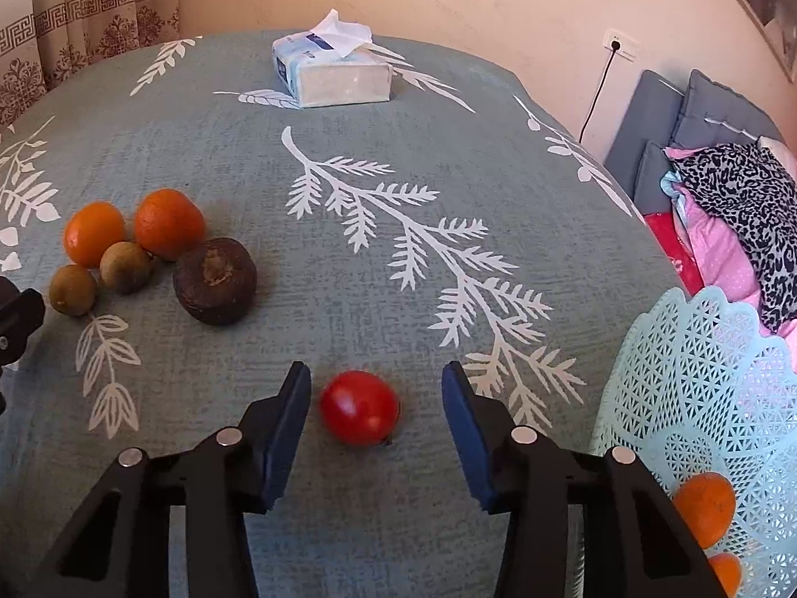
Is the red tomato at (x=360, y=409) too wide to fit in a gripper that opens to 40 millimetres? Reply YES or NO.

NO.

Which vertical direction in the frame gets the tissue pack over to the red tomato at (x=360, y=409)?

Down.

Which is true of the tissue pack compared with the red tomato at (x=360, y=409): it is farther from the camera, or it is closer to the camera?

Farther.

